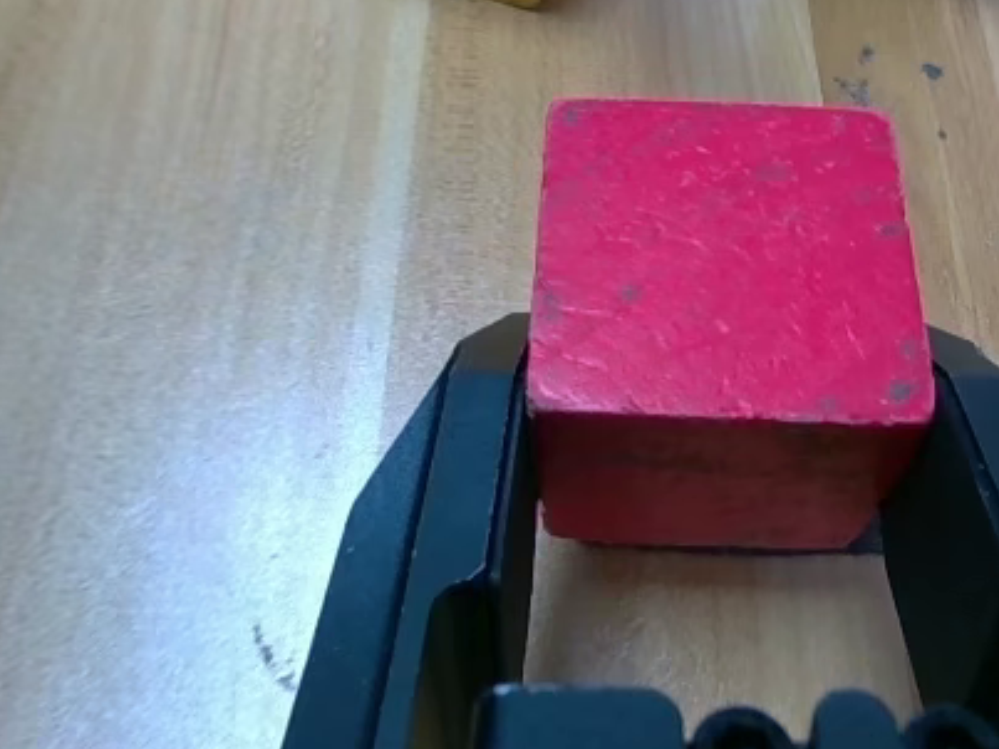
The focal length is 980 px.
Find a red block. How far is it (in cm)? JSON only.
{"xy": [734, 388], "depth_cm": 9.4}
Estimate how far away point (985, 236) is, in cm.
18.4
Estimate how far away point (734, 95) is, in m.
0.197
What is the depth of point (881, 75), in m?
0.203
